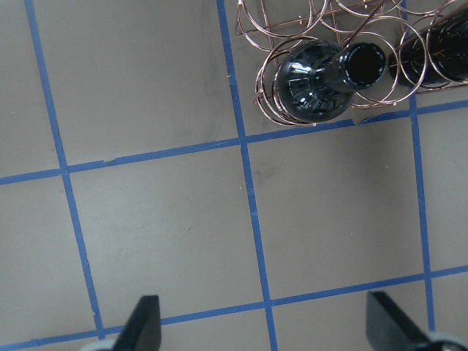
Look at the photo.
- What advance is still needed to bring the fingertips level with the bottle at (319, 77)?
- About 118 mm, forward only.
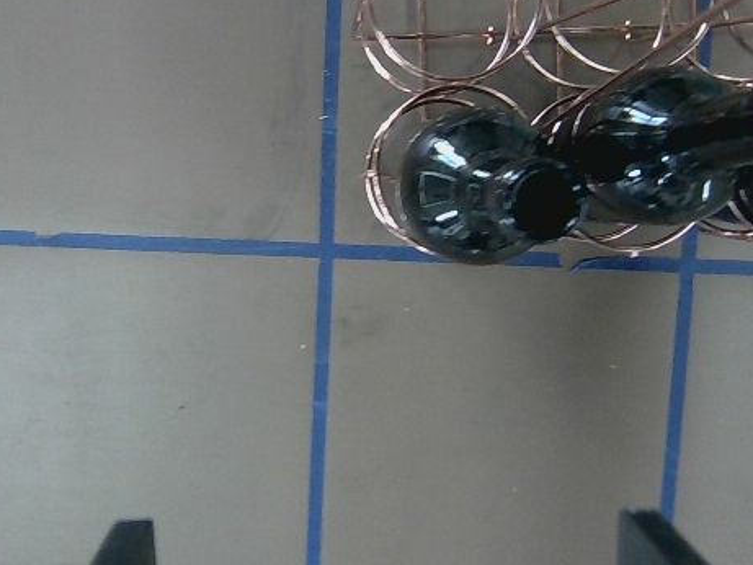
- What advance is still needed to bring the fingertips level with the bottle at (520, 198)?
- About 85 mm, forward only.
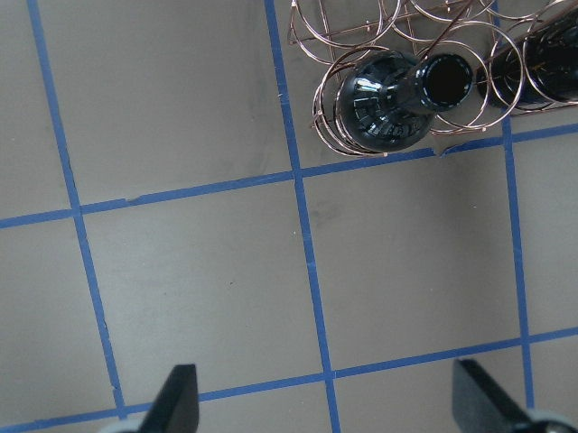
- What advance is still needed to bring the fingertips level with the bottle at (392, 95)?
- About 116 mm, forward only.
